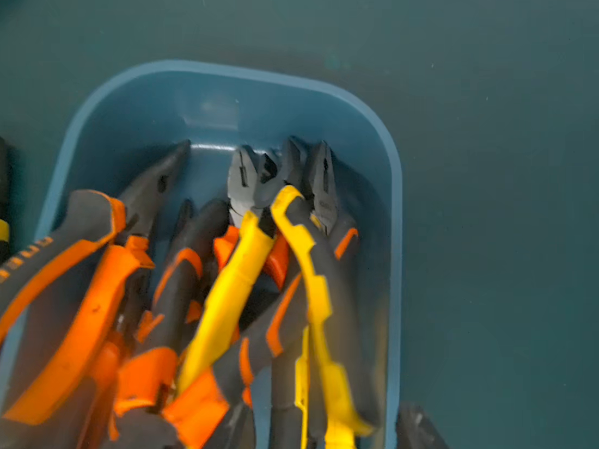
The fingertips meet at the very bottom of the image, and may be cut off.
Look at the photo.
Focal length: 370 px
the storage box near (223,91) left-right relation to gripper = left
vertical error from the gripper's centerline to the storage box near (223,91), wrist view = up 2.3 inches
fingertips to the storage box near (223,91) along approach axis = 6.2 inches
